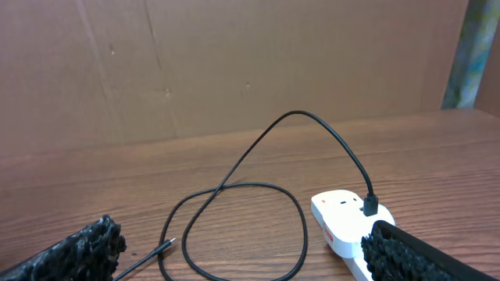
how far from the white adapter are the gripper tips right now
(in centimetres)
19.9
